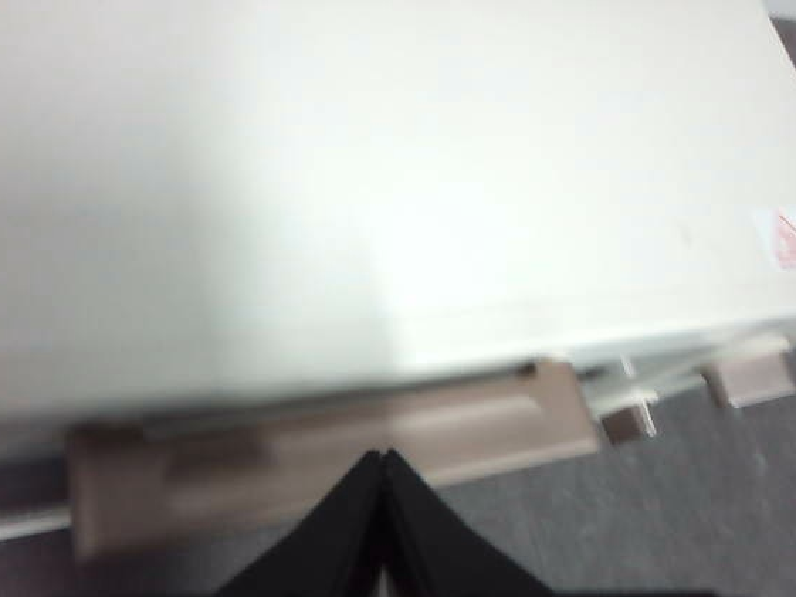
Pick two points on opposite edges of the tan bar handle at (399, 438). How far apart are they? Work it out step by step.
True size ≈ 13.5 cm
Endpoints: (69, 493), (587, 407)
Apparent size = √((587 - 69)² + (493 - 407)²) = 525 px
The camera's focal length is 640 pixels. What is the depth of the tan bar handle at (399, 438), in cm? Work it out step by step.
Depth = focal length · true size / apparent size = 640 · 13.5 / 525 = 16.5 cm
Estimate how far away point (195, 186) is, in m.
0.16
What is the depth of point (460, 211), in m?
0.18
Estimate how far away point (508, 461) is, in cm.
17.3
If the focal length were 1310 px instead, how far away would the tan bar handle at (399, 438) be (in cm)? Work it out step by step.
Depth = focal length · true size / apparent size = 1310 · 13.5 / 525 = 33.7 cm
